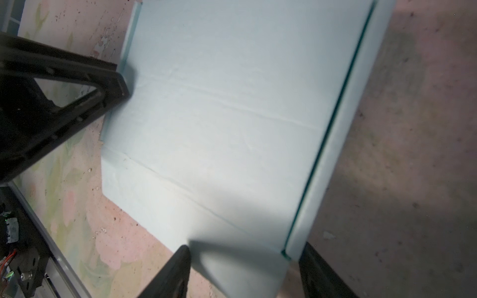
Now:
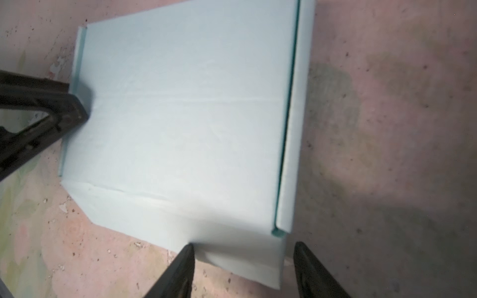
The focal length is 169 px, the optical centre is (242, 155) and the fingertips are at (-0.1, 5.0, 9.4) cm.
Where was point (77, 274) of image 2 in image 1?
[118, 237]
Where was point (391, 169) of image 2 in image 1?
[460, 139]
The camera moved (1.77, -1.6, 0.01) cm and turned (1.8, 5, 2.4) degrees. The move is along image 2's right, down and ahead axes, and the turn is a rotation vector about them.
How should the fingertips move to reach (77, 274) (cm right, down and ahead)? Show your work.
Same point in image 1: (118, 237)
Lens distortion: small
Without the rotation = (118, 237) rotated by (-1.8, -5, -2.4) degrees = (95, 256)
Parallax in x = 95 - 77 = 18 px
Pixels from centre = 95 - 242 = -147 px
Depth = (focal length * move right - pixels from centre * move ahead) / parallax = (169 * 1.77 - (-147) * 0.01) / 18 = (299.13 - (-1.47)) / 18 = 300.6 / 18 = 16.7 cm
Right of the camera ~ -16.5 cm
Down from the camera ~ 11.0 cm
From the fingertips = (right, down, depth) - fingertips = (-16.5, 11.0, 16.7) - (-0.1, 5.0, 9.4) = (-16.4, 6.0, 7.3) cm
Between the fingers? no
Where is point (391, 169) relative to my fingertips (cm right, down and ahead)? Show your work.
Same point in image 1: (460, 139)
Lens distortion: small
Without the rotation = (460, 139) rotated by (-1.8, -5, -2.4) degrees = (423, 138)
Parallax in x = 423 - 391 = 32 px
Pixels from centre = 423 - 242 = 181 px
Depth = (focal length * move right - pixels from centre * move ahead) / parallax = (169 * 1.77 - 181 * 0.01) / 32 = (299.13 - 1.81) / 32 = 297.32 / 32 = 9.3 cm
Right of the camera = (x - centre x) * depth / focal length = (391 - 242) * 9.3 / 169 = 8.2 cm
Down from the camera = (y - centre y) * depth / focal length = (169 - 155) * 9.3 / 169 = 0.8 cm
From the fingertips = (right, down, depth) - fingertips = (8.2, 0.8, 9.3) - (-0.1, 5.0, 9.4) = (8.3, -4.2, -0.1) cm
Between the fingers? no
